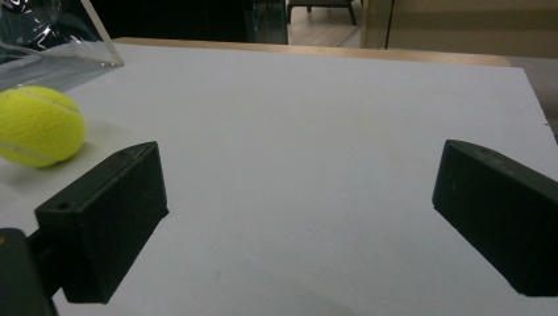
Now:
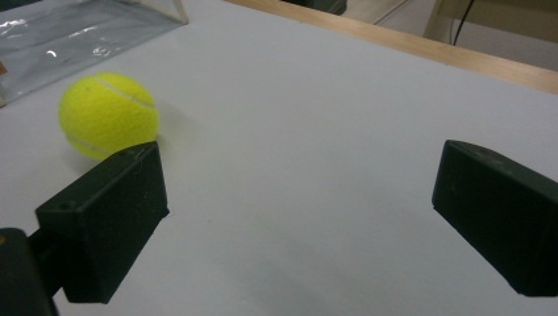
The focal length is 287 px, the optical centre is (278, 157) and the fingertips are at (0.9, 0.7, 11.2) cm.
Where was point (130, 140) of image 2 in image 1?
[54, 138]
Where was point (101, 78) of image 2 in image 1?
[22, 88]
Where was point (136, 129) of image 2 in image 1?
[58, 128]
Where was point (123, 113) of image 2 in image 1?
[43, 113]
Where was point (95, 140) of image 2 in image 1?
[17, 139]
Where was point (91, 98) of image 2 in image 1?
[11, 102]
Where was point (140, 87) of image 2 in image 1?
[62, 95]
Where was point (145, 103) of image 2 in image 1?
[67, 107]
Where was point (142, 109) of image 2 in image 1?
[64, 111]
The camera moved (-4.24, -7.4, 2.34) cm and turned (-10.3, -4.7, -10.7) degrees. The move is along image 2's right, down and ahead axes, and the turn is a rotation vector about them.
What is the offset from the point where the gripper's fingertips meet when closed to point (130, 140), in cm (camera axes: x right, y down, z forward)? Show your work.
In image 1: (54, 138)
Lens distortion: small
Corrected for the turn = (54, 138) rotated by (10.3, 4.7, 10.7) degrees = (93, 49)
Disparity in y = 49 - 140 = -91 px
Pixels from centre = 49 - 157 = -108 px
Depth = (focal length * move down - pixels from centre * move ahead) / disparity = (287 * (-7.4) - (-108) * 2.34) / (-91) = (-2123.8 - (-252.72)) / (-91) = -1871.08 / (-91) = 20.6 cm
Right of the camera = (x - centre x) * depth / focal length = (130 - 278) * 20.6 / 287 = -10.6 cm
Down from the camera = (y - centre y) * depth / focal length = (140 - 157) * 20.6 / 287 = -1.2 cm
From the fingertips = (right, down, depth) - fingertips = (-10.6, -1.2, 20.6) - (0.9, 0.7, 11.2) = (-11.5, -1.9, 9.4) cm
Would the fingertips close on that exact spot? no
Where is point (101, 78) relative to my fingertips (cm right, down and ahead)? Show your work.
In image 1: (22, 88)
Lens distortion: small
Corrected for the turn = (22, 88) rotated by (10.3, 4.7, 10.7) degrees = (66, -9)
Disparity in y = -9 - 78 = -87 px
Pixels from centre = -9 - 157 = -166 px
Depth = (focal length * move down - pixels from centre * move ahead) / disparity = (287 * (-7.4) - (-166) * 2.34) / (-87) = (-2123.8 - (-388.44)) / (-87) = -1735.36 / (-87) = 19.9 cm
Right of the camera ≈ -12.4 cm
Down from the camera ≈ -5.6 cm
From the fingertips = (right, down, depth) - fingertips = (-12.4, -5.6, 19.9) - (0.9, 0.7, 11.2) = (-13.3, -6.3, 8.7) cm
Would the fingertips close on that exact spot? no
